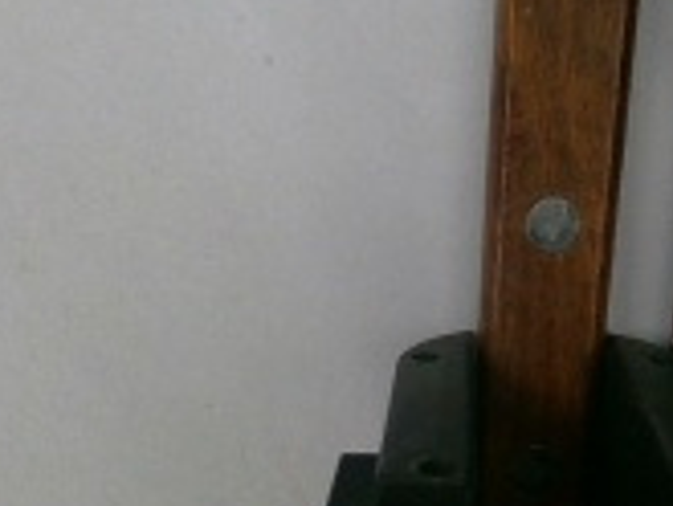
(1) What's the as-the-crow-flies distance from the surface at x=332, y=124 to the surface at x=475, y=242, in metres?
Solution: 0.021m.
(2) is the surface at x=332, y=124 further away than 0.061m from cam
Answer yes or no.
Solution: Yes.
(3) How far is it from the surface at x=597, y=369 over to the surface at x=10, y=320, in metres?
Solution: 0.071m.
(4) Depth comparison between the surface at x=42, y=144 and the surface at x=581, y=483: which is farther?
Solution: The surface at x=42, y=144.
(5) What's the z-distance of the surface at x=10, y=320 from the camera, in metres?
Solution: 0.112m.
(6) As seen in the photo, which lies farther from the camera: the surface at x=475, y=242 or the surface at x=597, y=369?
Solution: The surface at x=475, y=242.
